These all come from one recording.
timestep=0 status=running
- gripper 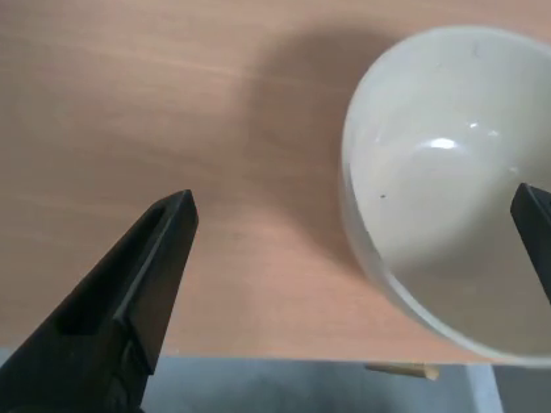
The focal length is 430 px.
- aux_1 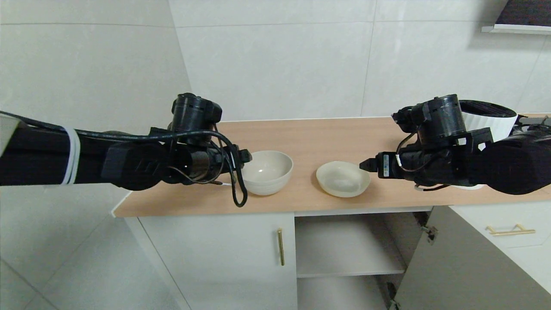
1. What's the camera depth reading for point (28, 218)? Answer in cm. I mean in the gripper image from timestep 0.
23.1 cm
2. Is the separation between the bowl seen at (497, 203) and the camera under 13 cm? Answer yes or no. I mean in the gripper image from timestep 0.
no
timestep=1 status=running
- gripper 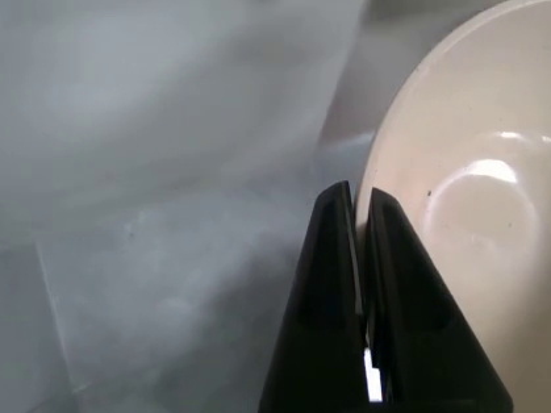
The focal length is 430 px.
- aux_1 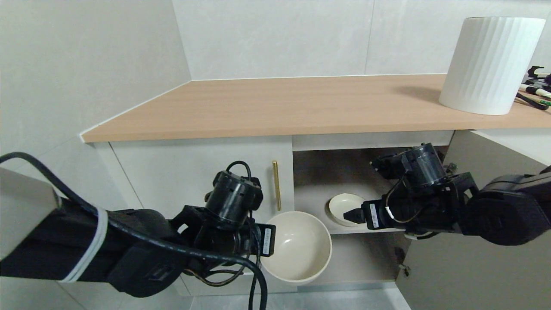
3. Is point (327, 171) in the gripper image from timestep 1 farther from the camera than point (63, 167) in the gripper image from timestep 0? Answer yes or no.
yes
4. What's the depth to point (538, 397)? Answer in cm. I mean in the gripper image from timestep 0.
72.7 cm
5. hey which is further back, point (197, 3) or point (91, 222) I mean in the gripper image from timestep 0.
point (197, 3)
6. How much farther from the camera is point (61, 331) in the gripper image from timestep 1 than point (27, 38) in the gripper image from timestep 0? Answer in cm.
40.8 cm
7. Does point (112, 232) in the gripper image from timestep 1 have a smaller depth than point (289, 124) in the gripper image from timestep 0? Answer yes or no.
no
